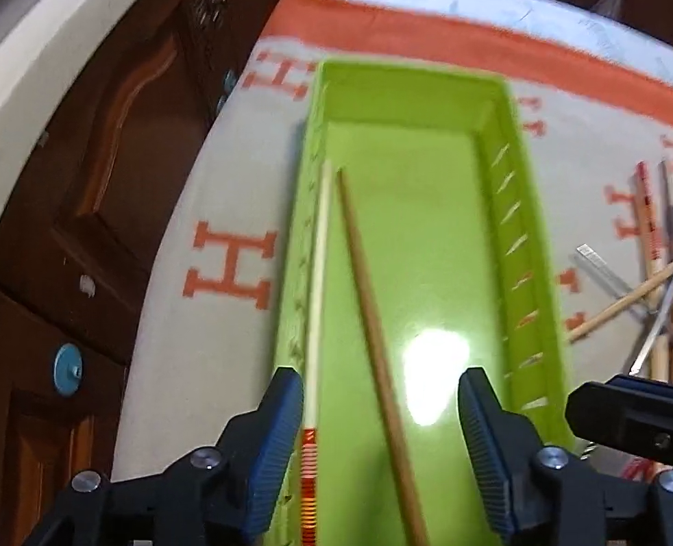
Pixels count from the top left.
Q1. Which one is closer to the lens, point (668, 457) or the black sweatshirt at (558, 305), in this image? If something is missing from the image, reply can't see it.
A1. can't see it

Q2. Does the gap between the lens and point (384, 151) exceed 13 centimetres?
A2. yep

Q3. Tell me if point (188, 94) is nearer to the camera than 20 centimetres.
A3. nope

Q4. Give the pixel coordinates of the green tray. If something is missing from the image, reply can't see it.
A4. (520, 215)

